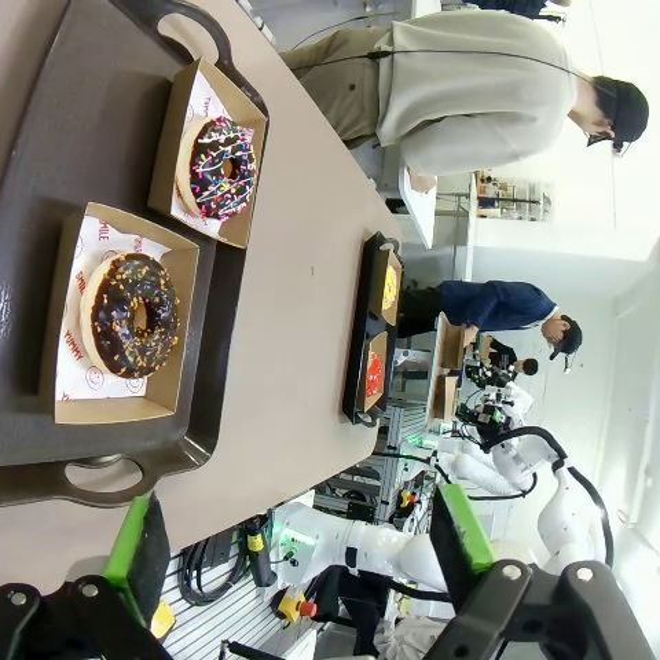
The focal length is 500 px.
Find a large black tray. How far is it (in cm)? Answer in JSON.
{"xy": [85, 147], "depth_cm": 32.2}
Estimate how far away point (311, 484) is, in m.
0.872
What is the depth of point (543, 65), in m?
0.883
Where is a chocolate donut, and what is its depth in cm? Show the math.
Location: (131, 288)
Edges: (129, 253), (129, 377)
Apparent size = 377 - 253 = 124 px
Real size ≈ 9.0 cm
Depth = focal length * real size / apparent size = 500 * 9.0 / 124 = 36.3 cm
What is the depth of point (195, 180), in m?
0.403
